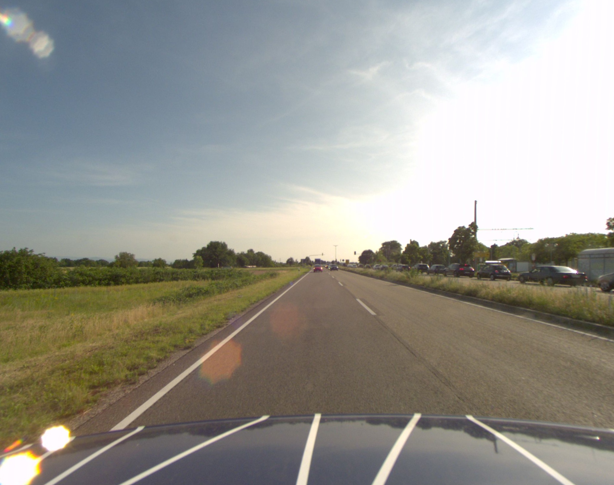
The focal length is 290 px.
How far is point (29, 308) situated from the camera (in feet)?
54.2

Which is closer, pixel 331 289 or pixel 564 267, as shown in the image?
pixel 331 289

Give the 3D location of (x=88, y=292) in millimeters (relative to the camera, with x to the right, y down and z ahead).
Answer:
(-17813, 4162, 24597)

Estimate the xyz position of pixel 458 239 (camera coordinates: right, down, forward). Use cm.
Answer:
(2132, -44, 4067)

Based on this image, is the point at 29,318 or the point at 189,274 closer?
the point at 29,318

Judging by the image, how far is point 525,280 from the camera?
2207 cm

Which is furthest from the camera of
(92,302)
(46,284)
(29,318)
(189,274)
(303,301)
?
(189,274)

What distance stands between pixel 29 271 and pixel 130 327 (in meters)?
27.3

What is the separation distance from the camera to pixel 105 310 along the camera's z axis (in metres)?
16.1

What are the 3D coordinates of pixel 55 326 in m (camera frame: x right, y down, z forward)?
(-10.12, 3.43, 12.11)

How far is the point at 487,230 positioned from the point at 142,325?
49.5 meters

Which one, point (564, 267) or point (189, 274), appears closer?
point (189, 274)

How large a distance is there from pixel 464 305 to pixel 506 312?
2.07 m

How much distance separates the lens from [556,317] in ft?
22.0

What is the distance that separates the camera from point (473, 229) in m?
40.0

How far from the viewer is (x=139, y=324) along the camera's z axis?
10996mm

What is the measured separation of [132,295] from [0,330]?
10.3 m

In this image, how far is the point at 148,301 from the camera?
18657 millimetres

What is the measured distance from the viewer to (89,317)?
14591 millimetres

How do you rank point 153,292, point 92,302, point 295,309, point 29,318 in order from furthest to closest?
point 153,292, point 92,302, point 29,318, point 295,309

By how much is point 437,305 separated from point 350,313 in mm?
3559

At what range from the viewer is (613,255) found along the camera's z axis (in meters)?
21.7

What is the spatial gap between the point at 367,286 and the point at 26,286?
31684 millimetres
